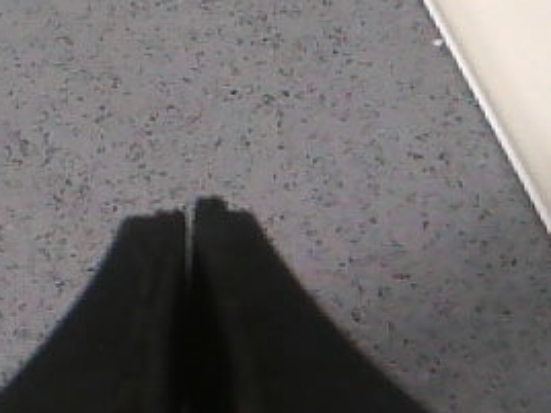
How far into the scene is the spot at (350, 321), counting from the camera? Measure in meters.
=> Around 0.41m.
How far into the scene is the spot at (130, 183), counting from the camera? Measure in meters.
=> Around 0.45m.
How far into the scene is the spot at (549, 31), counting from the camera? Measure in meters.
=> Around 0.42m.
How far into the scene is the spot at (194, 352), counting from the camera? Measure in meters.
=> Around 0.11m.
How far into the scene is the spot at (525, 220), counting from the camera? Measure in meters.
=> Around 0.40m.
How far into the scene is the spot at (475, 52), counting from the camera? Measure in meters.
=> Around 0.42m.
